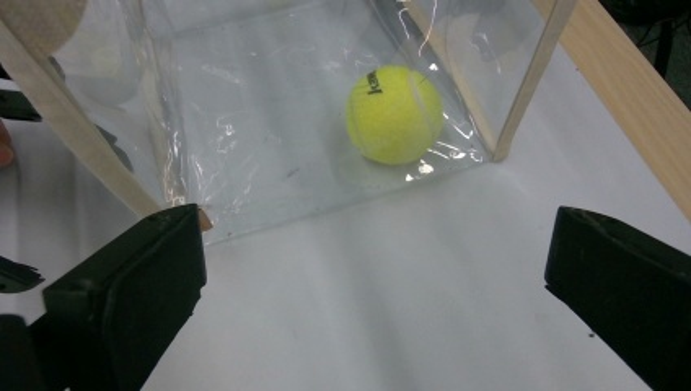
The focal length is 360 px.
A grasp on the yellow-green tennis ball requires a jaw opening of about sixty-two millimetres.
